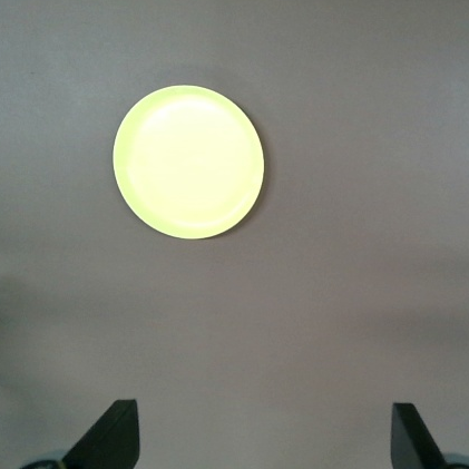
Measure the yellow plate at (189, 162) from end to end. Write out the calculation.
Physical size ~ 18.6 cm
Edge pixels: (188, 86), (188, 238)
Size in the image = 238 - 86 = 152 px
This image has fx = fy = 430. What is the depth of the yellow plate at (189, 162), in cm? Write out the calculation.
Depth = focal length * physical size / size in the image = 430 * 18.6 / 152 = 52.6 cm
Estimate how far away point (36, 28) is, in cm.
50.7
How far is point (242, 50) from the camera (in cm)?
51.4
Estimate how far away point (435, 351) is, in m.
0.600
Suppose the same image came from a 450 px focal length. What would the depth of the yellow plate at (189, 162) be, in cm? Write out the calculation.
Depth = focal length * physical size / size in the image = 450 * 18.6 / 152 = 55.1 cm
